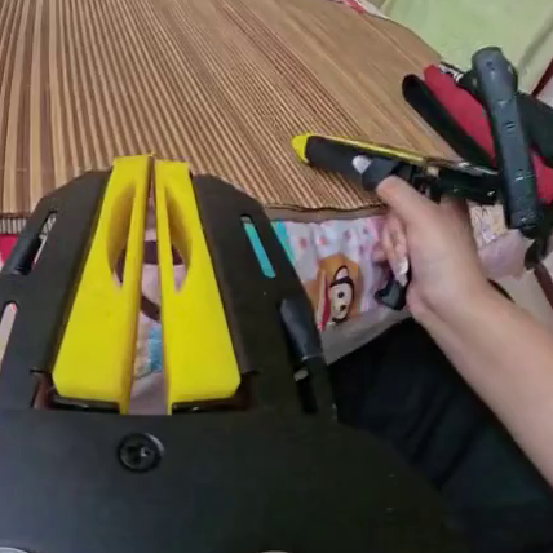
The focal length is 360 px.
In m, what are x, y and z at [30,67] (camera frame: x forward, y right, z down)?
(0.261, -0.239, -0.201)

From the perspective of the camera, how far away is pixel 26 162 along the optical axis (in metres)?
0.217

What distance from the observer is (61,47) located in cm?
29.9

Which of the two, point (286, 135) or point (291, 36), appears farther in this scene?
point (291, 36)

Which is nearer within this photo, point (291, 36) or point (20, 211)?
point (20, 211)

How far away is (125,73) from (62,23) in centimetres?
13.1

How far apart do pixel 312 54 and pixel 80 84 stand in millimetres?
506

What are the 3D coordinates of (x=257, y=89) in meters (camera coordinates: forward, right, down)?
(0.449, -0.015, -0.245)

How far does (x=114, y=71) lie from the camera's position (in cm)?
32.4

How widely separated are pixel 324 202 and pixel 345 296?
0.323 ft

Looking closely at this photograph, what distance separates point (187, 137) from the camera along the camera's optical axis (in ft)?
1.071

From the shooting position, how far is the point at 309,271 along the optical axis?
12.99 inches

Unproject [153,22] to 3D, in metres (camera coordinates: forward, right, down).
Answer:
(0.433, -0.168, -0.377)

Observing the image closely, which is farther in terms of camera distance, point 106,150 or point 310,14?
point 310,14

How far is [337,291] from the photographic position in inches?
13.73

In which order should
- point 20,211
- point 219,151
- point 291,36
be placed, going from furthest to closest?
point 291,36 > point 219,151 > point 20,211

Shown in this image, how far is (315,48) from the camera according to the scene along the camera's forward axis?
2.202 feet

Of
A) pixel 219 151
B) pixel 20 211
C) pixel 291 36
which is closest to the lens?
pixel 20 211

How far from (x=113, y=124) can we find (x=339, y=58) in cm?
60.3

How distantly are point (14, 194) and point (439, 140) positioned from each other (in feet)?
2.522

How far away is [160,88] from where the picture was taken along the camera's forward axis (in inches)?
13.71

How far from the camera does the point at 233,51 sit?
0.490 m

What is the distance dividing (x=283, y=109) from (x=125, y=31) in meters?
0.243
